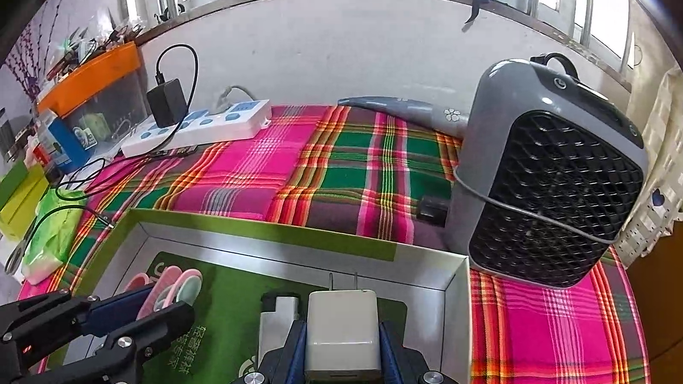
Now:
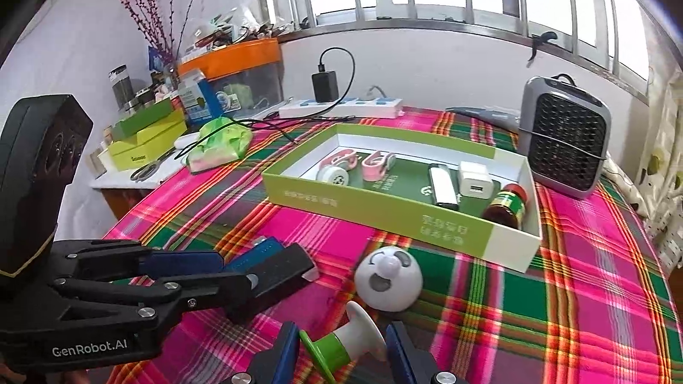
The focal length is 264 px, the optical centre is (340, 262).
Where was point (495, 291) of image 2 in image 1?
out of view
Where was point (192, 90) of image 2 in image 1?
[46, 135]
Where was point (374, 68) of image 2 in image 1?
[247, 54]
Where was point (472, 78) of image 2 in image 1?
[381, 50]
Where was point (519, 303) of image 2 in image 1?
out of view
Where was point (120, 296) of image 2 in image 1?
on the gripper
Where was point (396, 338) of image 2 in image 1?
on the gripper
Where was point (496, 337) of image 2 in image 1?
out of view
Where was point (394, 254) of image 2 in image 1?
out of view
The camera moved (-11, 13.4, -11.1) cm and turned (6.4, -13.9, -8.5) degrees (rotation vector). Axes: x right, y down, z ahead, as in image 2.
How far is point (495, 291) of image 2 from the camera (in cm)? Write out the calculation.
Same point in image 1: out of view, so can't triangulate
Depth ≈ 15.4 cm
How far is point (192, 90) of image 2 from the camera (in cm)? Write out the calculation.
Same point in image 1: (46, 135)
Lens distortion: too large to triangulate
Depth ≈ 49.5 cm
